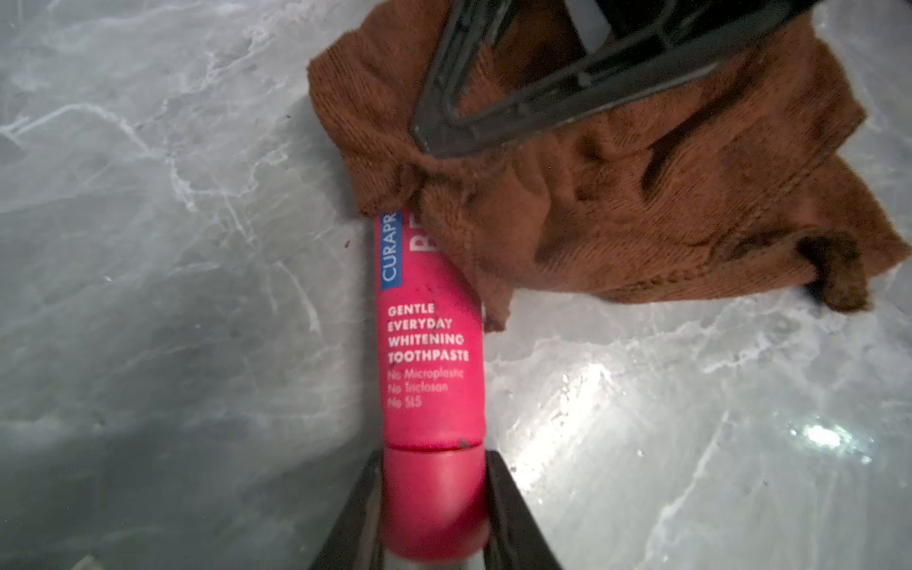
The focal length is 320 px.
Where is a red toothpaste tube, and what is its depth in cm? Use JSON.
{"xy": [435, 527], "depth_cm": 7.6}
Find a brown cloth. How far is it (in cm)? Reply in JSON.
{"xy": [695, 194], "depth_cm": 11.6}
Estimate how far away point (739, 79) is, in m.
0.116
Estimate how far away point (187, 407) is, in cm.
9.5
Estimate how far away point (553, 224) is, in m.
0.100
